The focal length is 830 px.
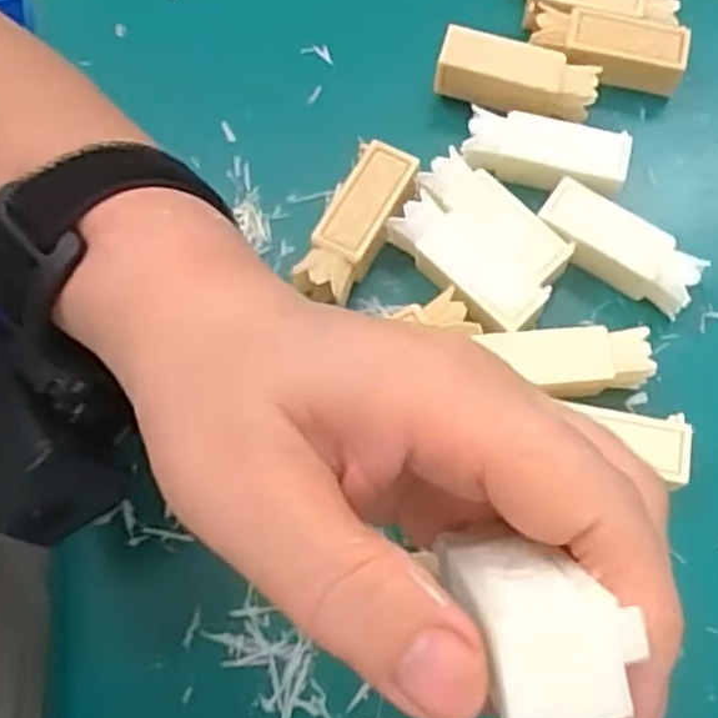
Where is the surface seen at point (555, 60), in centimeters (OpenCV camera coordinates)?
(7.6, -11.5, 31.1)

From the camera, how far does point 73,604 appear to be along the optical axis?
293 mm

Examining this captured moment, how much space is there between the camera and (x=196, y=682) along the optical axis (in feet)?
0.870

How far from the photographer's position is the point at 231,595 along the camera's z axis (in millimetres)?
274

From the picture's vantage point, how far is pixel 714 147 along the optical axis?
1.048 feet

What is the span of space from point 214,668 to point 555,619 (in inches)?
6.67

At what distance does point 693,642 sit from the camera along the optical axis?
0.855 feet

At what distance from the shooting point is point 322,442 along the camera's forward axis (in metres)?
0.152

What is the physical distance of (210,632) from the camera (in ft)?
0.884

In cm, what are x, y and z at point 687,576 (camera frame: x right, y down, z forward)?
(10.9, 7.2, 26.6)

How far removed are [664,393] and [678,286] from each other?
0.038m

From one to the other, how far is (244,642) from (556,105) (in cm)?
22.1

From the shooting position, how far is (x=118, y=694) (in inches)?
10.63

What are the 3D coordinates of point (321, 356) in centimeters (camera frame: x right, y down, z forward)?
(-0.6, 0.0, 15.2)

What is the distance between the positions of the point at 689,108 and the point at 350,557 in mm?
267

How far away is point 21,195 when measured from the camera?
210 millimetres
